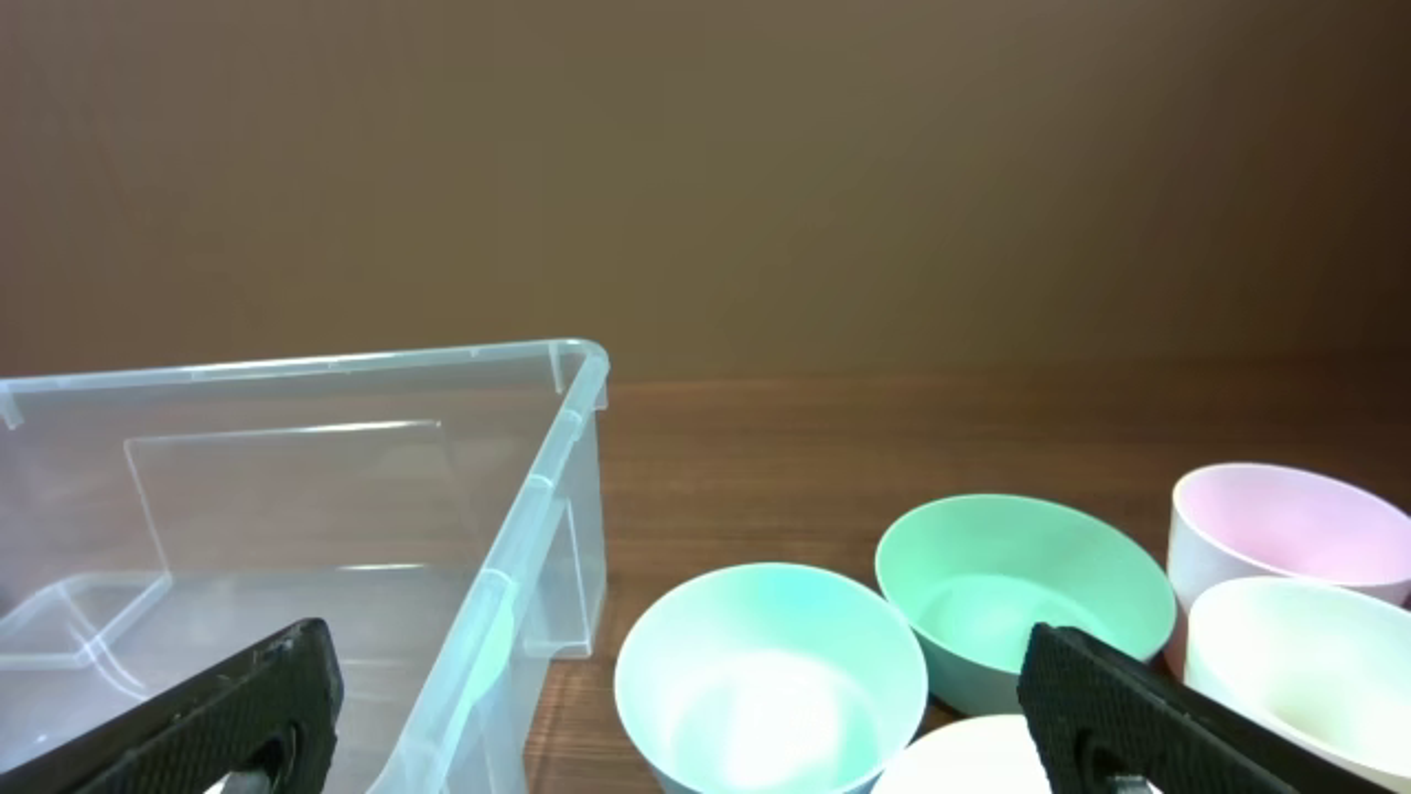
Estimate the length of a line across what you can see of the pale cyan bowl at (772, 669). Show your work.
True size ≈ 11.7 cm
Opposite edges: (616, 678), (924, 678)
Size in the image = 924 - 616 = 308 px
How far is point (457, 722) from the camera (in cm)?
17.0
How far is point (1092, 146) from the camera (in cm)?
53.1
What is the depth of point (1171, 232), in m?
0.553
